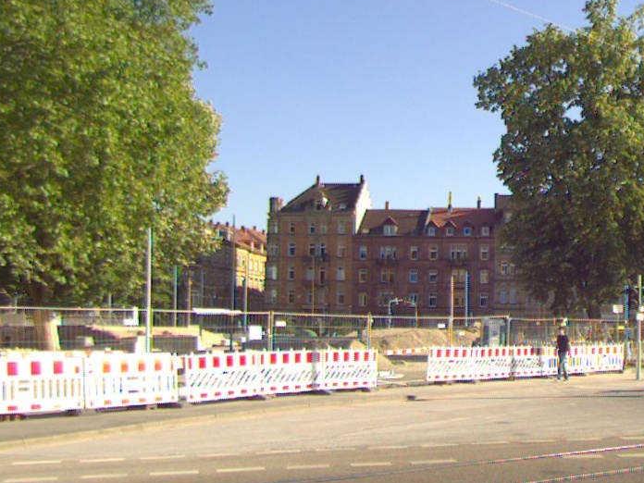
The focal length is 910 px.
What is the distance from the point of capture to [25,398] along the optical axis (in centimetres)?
1790

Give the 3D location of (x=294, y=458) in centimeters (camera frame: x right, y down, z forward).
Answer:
(-28, 231, 1030)

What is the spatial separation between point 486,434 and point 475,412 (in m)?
3.57

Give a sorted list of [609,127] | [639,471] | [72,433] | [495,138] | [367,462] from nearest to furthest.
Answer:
1. [639,471]
2. [367,462]
3. [72,433]
4. [609,127]
5. [495,138]

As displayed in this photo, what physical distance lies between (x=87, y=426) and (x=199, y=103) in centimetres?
3024

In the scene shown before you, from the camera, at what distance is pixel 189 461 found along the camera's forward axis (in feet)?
34.4

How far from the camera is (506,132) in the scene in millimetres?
58350

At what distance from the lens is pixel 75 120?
31940 mm

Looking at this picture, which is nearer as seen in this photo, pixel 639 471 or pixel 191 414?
pixel 639 471

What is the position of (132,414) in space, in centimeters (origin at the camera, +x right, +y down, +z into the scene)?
(-304, 278, 1605)

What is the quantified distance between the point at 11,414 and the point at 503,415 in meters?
8.51

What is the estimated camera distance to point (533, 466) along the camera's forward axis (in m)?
9.20

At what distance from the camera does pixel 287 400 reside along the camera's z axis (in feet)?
63.5

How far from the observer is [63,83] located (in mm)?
28779

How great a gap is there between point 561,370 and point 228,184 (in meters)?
20.5

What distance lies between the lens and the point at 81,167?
3182 centimetres

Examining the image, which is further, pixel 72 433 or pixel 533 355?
pixel 533 355

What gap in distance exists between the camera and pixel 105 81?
91.2 feet

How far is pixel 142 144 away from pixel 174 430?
22.1 m

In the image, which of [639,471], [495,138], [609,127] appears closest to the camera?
[639,471]

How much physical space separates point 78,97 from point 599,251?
3180 cm

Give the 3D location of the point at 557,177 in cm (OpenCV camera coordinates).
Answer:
(1340, -362, 5114)
